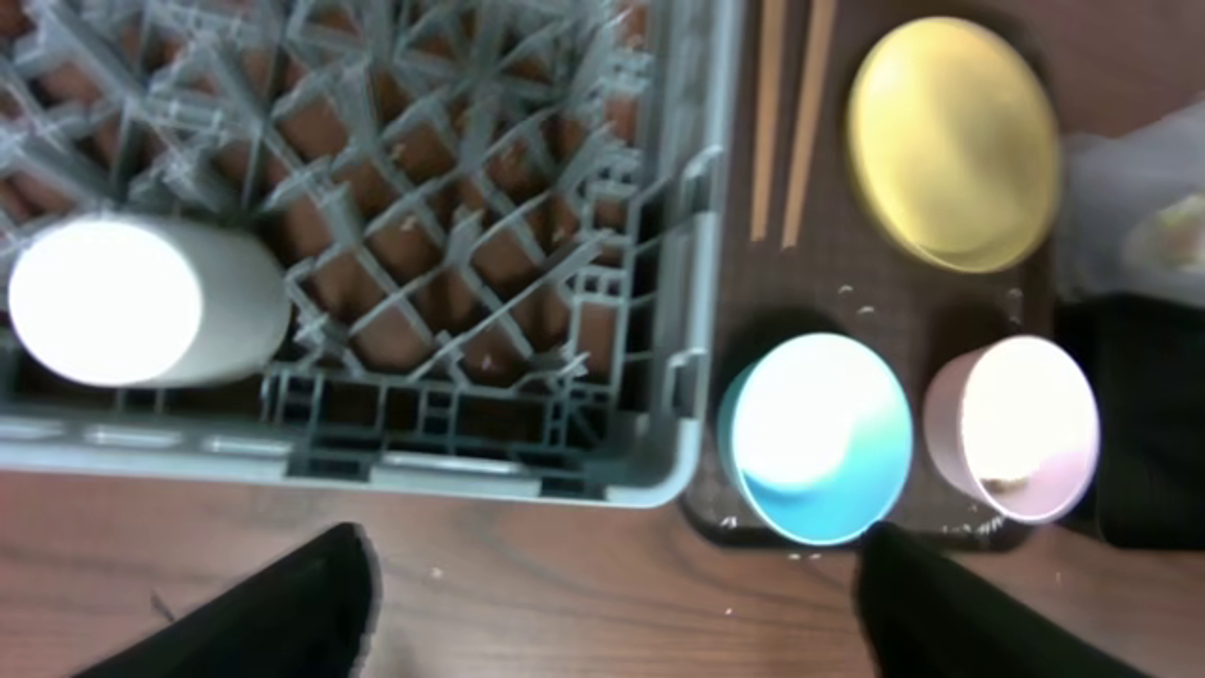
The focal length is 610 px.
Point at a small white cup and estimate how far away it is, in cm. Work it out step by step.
Pixel: (142, 300)
Edge pixels: (146, 386), (152, 217)
Span in the image = sqrt((152 - 146)^2 + (386 - 217)^2) = 169 px
Physical span ≈ 6.1 cm
Distance from the camera = focal length * physical span / span in the image = 610 * 6.1 / 169 = 22.0 cm
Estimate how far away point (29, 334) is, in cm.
20.0
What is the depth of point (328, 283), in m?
0.312
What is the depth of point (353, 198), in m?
0.320
